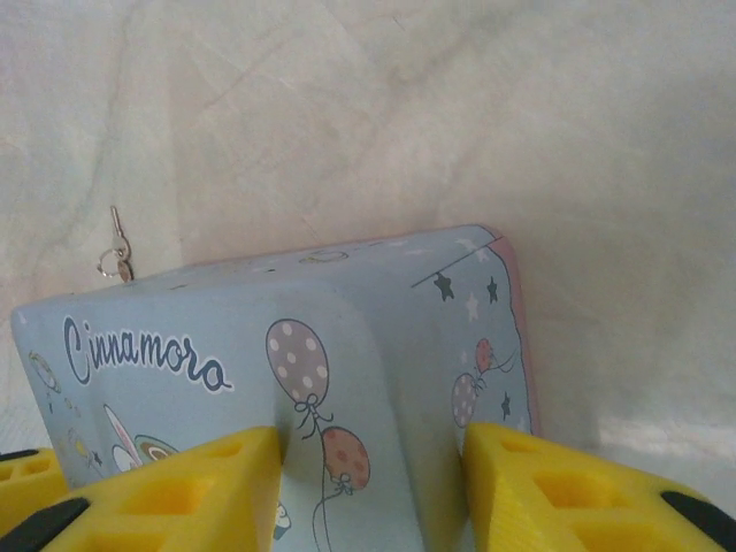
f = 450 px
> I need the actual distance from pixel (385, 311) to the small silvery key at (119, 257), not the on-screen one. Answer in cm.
23.6 cm
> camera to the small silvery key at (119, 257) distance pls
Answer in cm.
26.3 cm
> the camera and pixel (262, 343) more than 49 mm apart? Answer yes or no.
yes
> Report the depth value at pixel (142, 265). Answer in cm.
24.9 cm
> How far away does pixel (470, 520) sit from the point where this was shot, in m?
0.086 m
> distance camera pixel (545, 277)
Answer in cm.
12.8 cm
